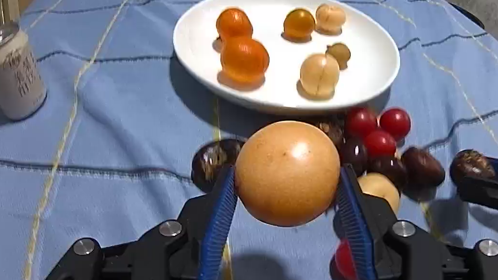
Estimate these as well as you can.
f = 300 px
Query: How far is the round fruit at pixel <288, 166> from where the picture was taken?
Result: That's 10.4 cm.
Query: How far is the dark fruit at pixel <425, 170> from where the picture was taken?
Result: That's 20.6 cm.
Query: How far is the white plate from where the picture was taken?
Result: That's 33.0 cm.
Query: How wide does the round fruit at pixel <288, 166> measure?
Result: About 4.0 cm, judging by the image.
